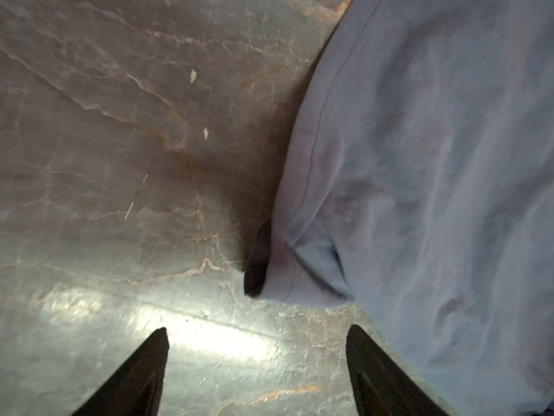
- real distance the point at (263, 281) to the point at (66, 364): 0.12 meters
- nearest pick (the point at (303, 71), the point at (57, 258)): the point at (57, 258)
- depth at the point at (87, 199): 0.11 meters
- more remote of the point at (127, 312) and the point at (263, 281): the point at (263, 281)
- the point at (259, 360) to the point at (87, 199) straight line: 0.14 meters
- the point at (66, 364) distance to camera: 0.12 meters
- camera depth of the point at (259, 360): 0.17 meters
